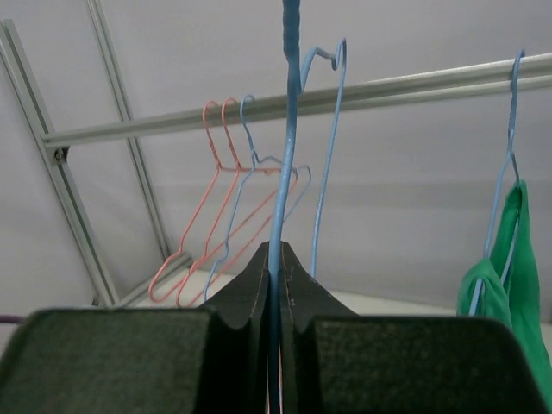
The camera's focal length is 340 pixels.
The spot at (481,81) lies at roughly 34.3 cm from the camera.
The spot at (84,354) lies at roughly 3.1 cm from the camera.
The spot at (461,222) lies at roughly 70.3 cm from the camera.
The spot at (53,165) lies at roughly 75.3 cm from the camera.
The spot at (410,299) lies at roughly 82.2 cm from the camera.
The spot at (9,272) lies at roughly 75.3 cm from the camera.
